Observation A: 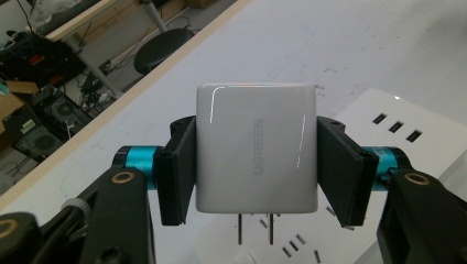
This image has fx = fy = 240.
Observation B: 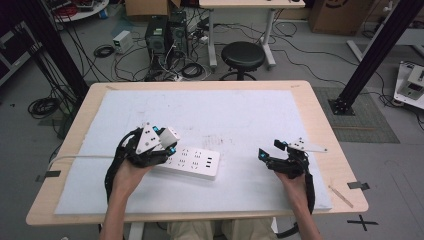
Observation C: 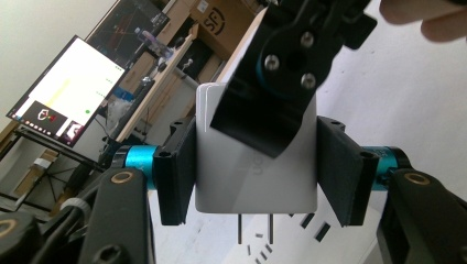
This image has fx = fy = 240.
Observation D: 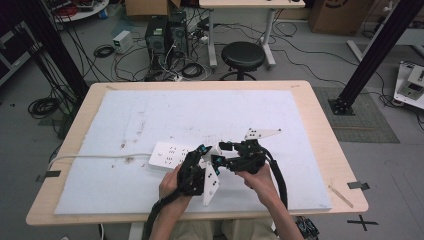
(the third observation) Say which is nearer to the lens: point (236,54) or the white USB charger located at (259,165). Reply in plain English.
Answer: The white USB charger located at (259,165) is closest.
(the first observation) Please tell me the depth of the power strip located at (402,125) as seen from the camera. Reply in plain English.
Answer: It's 19 cm away.
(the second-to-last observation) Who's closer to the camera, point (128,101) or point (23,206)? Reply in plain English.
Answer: Point (128,101), by the look of it.
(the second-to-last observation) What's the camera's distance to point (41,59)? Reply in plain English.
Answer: Its depth is about 213 cm.
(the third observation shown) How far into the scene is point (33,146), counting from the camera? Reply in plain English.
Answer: It's 238 cm away.
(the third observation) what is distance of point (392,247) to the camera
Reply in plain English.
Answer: 7 cm from the camera.
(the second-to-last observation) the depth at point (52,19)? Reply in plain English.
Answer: 212 cm from the camera.
